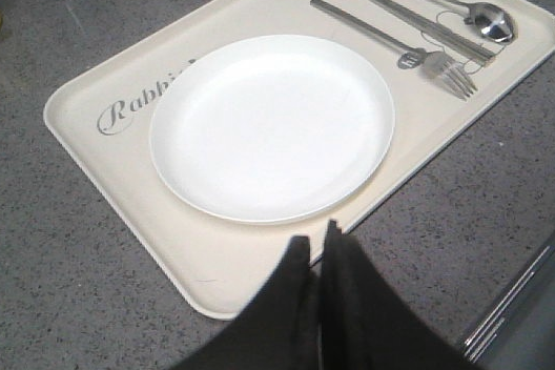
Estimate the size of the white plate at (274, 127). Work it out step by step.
Real size ~ 18.2 cm
Edge pixels: (150, 128), (392, 128)
Apparent size = 392 - 150 = 242 px
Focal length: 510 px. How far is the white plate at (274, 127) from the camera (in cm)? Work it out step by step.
Distance = focal length * real size / apparent size = 510 * 18.2 / 242 = 38.4 cm
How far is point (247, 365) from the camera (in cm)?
6.7
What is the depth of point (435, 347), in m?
0.073
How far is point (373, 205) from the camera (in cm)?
35.0
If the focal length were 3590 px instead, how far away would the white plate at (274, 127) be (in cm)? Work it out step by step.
Distance = focal length * real size / apparent size = 3590 * 18.2 / 242 = 270.0 cm
